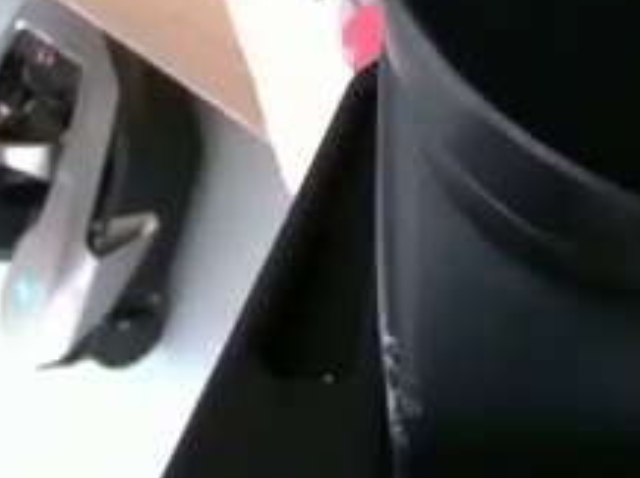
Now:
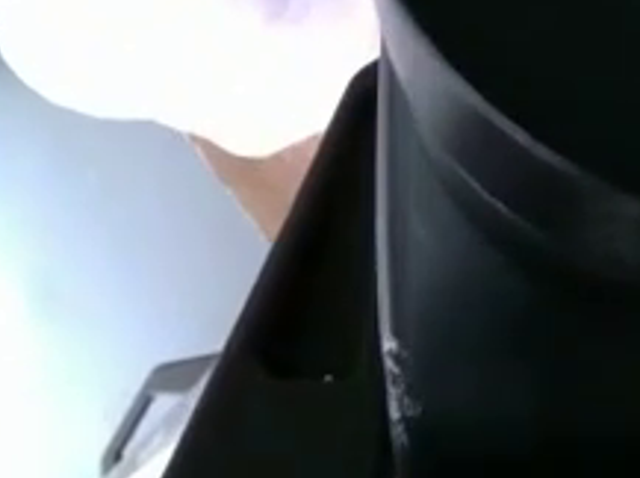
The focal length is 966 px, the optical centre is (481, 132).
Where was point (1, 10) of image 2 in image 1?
hidden
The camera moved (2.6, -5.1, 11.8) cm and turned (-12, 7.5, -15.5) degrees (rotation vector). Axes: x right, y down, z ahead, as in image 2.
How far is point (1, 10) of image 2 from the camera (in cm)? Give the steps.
Same point in image 1: hidden, so can't triangulate
Estimated depth ≈ 29.1 cm
